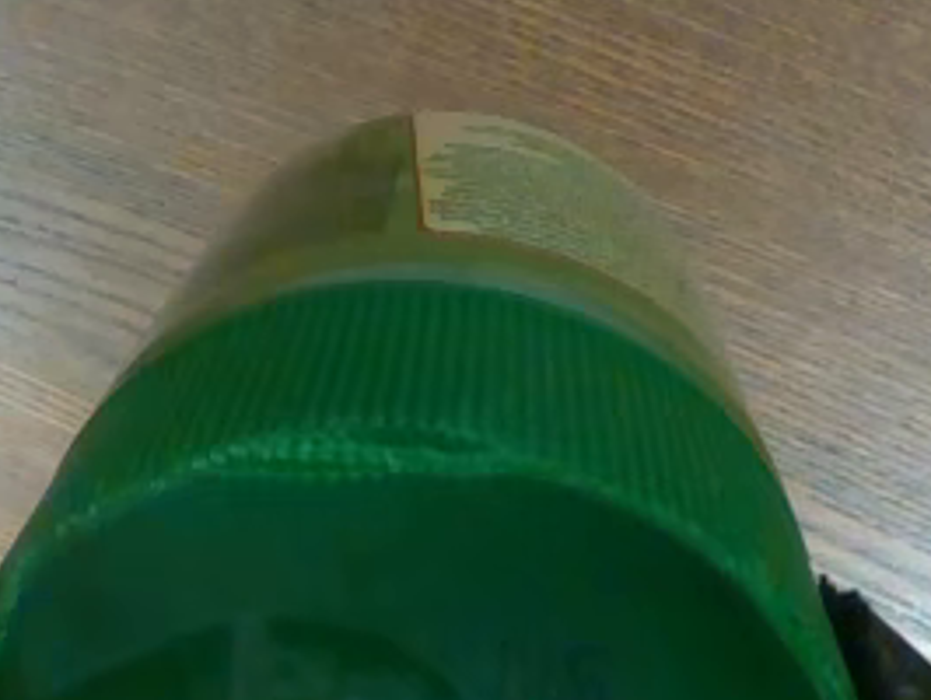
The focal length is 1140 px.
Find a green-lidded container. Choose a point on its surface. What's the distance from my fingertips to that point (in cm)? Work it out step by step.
Where the fingertips would meet: at (376, 677), depth ≈ 9.5 cm
Green-lidded container: at (400, 645), depth ≈ 7.4 cm
Forward = object depth − fingertip depth = 7.4 − 9.5 = -2.1 cm
Right of the fingertips ≈ 0.2 cm
Down from the fingertips ≈ -1.0 cm
Total distance = √(forward² + right² + down²) = √((-2.1)² + 0.2² + (-1.0)²) = 2.3 cm
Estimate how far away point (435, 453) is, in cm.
7.0
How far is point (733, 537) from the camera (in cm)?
7.4
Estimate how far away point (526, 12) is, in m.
0.229
